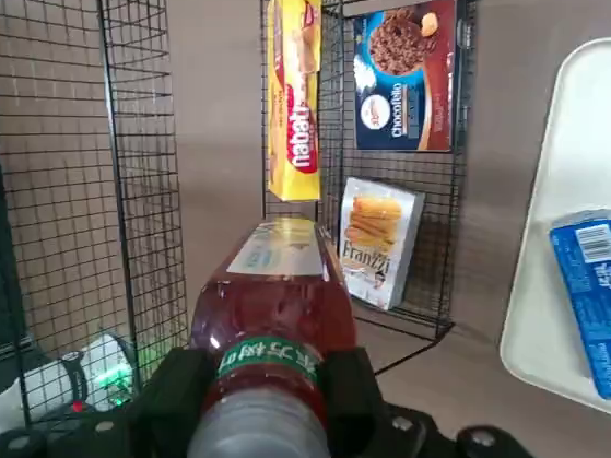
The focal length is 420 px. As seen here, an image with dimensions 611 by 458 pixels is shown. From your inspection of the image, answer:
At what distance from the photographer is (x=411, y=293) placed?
587mm

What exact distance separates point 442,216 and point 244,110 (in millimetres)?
374

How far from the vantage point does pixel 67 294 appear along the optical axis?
4.205 feet

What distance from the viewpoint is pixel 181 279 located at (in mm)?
908

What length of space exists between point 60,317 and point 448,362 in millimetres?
1272

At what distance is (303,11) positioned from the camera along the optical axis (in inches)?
14.34

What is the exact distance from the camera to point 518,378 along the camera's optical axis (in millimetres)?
519

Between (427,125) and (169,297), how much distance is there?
704mm

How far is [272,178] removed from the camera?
0.446 m

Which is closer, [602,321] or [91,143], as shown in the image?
[602,321]

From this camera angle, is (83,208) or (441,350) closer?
(441,350)

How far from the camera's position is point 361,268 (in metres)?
0.570

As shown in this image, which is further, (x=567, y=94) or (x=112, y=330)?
(x=112, y=330)

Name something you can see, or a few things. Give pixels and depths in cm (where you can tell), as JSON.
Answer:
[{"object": "blue Oreo cookies", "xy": [600, 295], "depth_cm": 40.4}, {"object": "black wire shelves", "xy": [128, 185]}, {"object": "white tray", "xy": [586, 131], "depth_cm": 43.7}, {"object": "Franzzi box", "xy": [378, 238], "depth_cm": 54.7}, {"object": "chocolate cookie box", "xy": [406, 74], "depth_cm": 47.6}, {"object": "Oriental Leaf beverage", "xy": [278, 295]}]

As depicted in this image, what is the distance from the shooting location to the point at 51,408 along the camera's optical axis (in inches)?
37.90

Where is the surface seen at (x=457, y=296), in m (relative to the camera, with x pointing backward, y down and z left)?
(-0.550, 0.088, -0.196)

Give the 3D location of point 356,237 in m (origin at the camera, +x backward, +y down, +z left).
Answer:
(-0.566, 0.012, -0.068)

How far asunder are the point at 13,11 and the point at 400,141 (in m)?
1.269
